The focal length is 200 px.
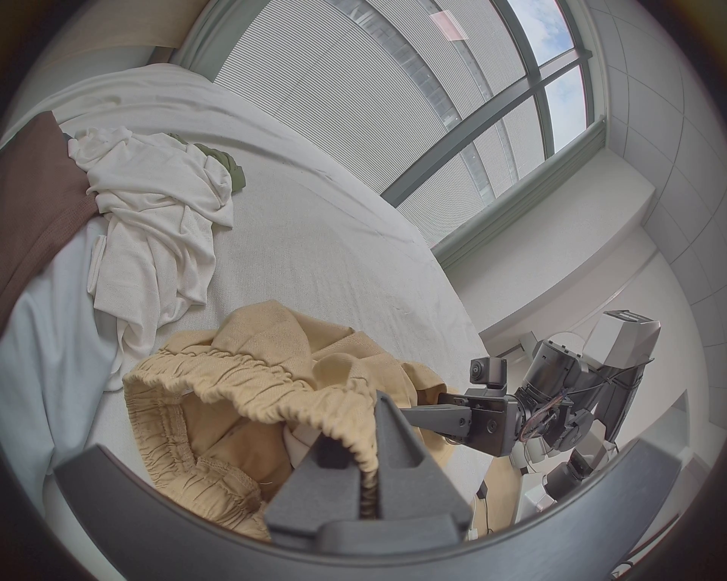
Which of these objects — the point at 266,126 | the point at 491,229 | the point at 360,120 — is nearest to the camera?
the point at 266,126

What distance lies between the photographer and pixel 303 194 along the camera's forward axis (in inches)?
16.58

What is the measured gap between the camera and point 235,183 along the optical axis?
0.823 feet

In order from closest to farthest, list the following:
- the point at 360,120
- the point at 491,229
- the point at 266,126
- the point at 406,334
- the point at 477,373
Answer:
the point at 477,373 → the point at 406,334 → the point at 266,126 → the point at 360,120 → the point at 491,229

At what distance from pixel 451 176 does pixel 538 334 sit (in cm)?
194.1

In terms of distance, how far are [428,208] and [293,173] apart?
1.307 m

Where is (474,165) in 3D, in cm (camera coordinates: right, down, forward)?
(85.7, -96.1, 122.0)

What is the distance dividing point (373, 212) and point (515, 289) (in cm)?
161.7

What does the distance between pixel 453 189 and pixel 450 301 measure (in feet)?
3.353

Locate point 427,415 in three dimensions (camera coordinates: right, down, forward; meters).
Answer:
(0.055, 0.107, 0.145)

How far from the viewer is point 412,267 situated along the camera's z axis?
0.716 m

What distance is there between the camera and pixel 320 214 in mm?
426

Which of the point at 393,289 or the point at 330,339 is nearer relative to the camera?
the point at 330,339

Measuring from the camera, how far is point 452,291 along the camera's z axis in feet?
3.707

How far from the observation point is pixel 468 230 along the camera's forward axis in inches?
63.19

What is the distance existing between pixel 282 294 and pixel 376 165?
4.271 ft

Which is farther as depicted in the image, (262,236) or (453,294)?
(453,294)

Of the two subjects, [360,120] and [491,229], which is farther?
[491,229]

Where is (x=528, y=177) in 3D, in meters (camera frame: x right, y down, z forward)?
(1.477, -1.006, 1.267)

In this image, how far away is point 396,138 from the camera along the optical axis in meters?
1.066

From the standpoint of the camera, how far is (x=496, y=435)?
0.116 metres

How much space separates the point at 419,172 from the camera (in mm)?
1226

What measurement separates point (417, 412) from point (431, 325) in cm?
40.2
